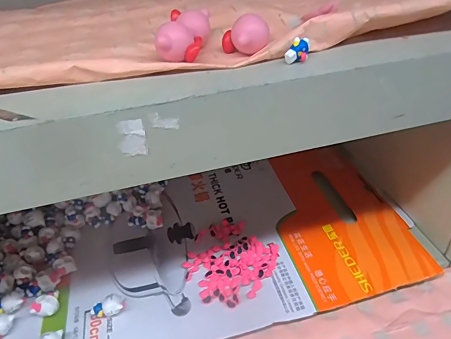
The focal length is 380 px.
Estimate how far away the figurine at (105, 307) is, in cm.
42.6
